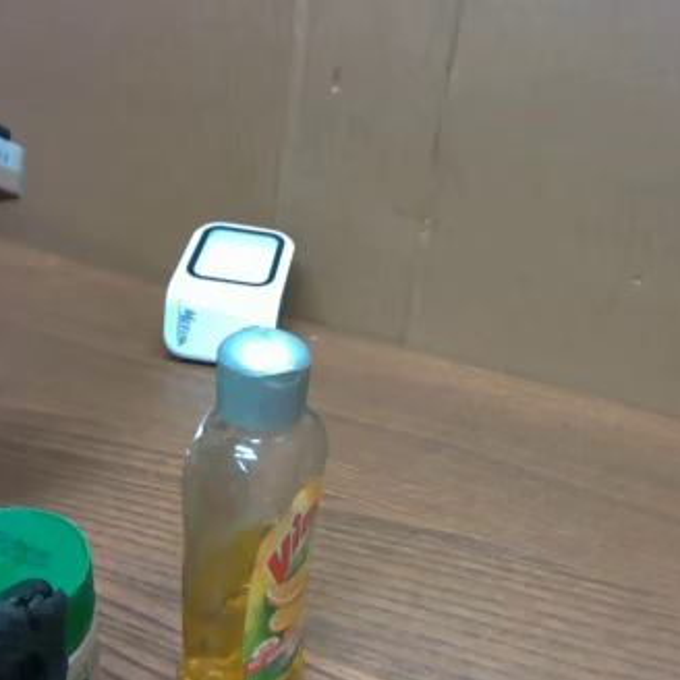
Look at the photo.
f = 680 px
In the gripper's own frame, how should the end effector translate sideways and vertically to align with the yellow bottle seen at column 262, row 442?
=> left 0.052 m, down 0.043 m
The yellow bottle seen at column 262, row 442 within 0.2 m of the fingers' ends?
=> yes
